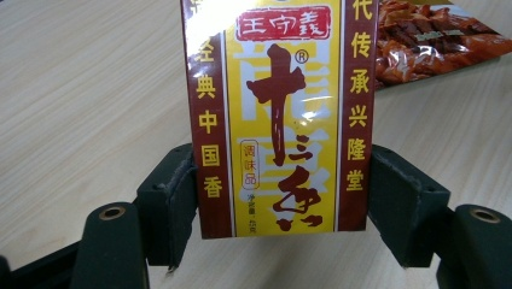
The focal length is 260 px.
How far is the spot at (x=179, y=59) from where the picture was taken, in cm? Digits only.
23.7
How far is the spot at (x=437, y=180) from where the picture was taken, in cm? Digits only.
15.3
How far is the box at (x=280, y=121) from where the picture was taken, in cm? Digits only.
8.1
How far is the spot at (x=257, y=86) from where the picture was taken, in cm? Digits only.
7.9
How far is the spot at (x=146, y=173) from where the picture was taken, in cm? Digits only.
17.5
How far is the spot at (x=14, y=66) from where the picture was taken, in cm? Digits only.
25.8
